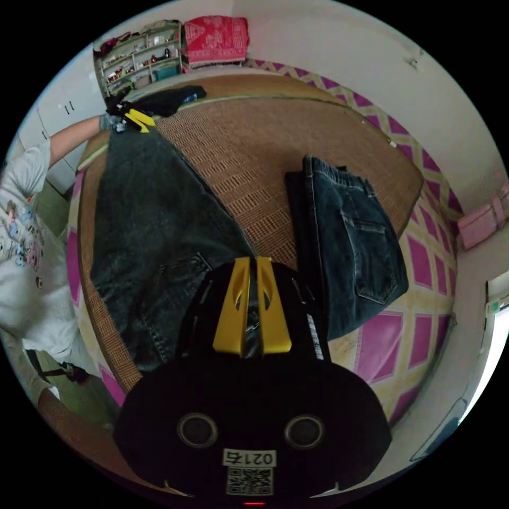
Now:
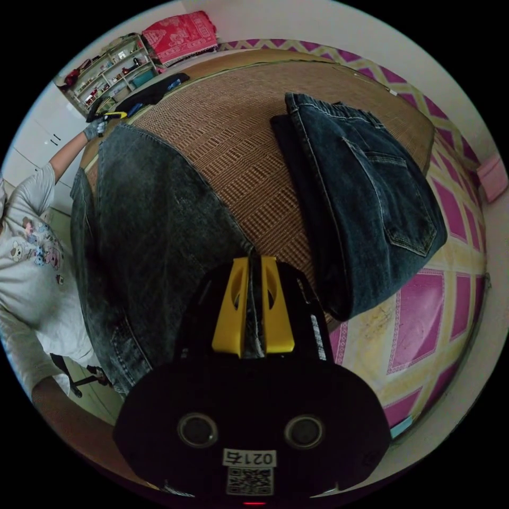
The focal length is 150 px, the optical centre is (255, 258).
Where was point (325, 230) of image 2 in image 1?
[314, 282]
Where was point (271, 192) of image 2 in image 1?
[277, 243]
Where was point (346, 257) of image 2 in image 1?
[326, 303]
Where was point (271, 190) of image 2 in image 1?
[278, 241]
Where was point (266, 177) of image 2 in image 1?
[275, 229]
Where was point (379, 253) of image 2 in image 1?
[348, 302]
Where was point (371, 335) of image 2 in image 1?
[337, 357]
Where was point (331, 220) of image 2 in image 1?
[320, 276]
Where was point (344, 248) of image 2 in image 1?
[326, 297]
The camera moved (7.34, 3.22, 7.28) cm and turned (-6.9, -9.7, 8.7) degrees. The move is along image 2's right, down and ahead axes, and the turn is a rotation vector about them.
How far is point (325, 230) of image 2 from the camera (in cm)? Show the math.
In image 1: (314, 282)
Lens distortion: too large to triangulate
Depth by eye ≈ 20.0 cm
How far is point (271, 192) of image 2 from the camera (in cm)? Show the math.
In image 1: (277, 243)
Lens distortion: small
Without the rotation = (277, 243) rotated by (6.9, 9.7, -8.7) degrees = (300, 218)
Disparity in x = 300 − 271 = 29 px
Pixels from centre = 300 − 255 = 45 px
Depth = (focal length × move right − pixels from centre × move ahead) / disparity = (150 × 7.34 − 45 × 7.28) / 29 = (1101 − 327.6) / 29 = 773.4 / 29 = 26.7 cm
